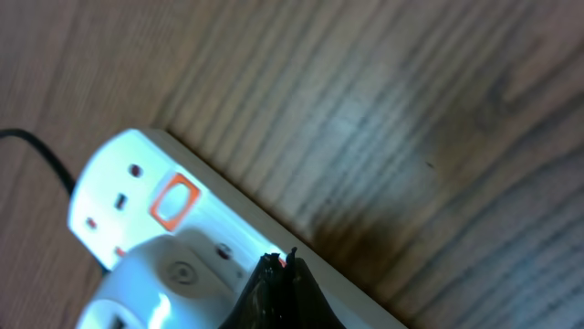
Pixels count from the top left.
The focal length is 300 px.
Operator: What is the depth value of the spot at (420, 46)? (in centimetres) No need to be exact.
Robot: about 10 centimetres
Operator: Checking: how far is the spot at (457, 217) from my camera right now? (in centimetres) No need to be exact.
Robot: about 11 centimetres
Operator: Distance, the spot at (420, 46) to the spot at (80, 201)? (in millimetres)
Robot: about 162 millimetres
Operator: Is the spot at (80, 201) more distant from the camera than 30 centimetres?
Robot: no
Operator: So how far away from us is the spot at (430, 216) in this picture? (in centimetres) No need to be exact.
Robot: about 11 centimetres
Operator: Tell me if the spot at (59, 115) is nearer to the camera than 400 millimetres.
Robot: yes
